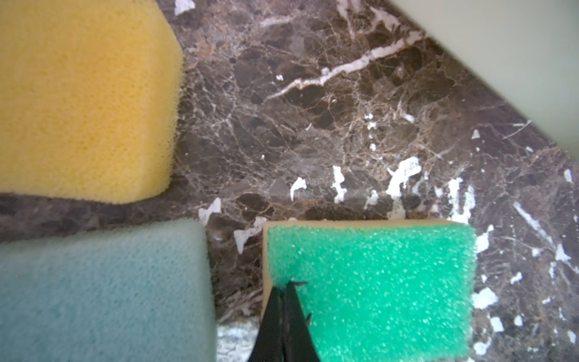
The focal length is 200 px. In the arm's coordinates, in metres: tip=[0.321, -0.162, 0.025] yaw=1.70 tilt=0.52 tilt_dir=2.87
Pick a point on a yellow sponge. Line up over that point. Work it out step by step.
Yellow sponge: at (91, 58)
Where the gripper would land: (277, 280)
Gap right in the picture ~ -0.068 m
Gap up in the picture ~ 0.089 m
Picture right, in the arm's axes = (cos(yaw), sin(yaw)) = (cos(1.70), sin(1.70)) = (-0.129, 0.992)
Picture up, in the arm's axes = (-sin(yaw), cos(yaw)) = (-0.992, -0.129)
Move = gap right * picture right + gap up * picture up = -0.068 * (-0.129, 0.992) + 0.089 * (-0.992, -0.129) = (-0.080, -0.079) m
Target = tip + move = (0.321, -0.162) + (-0.080, -0.079) = (0.241, -0.241) m
Length of the move = sqrt((-0.080)**2 + (-0.079)**2) = 0.112 m
Lined up already (within 0.02 m)? 0.112 >= 0.02, so no
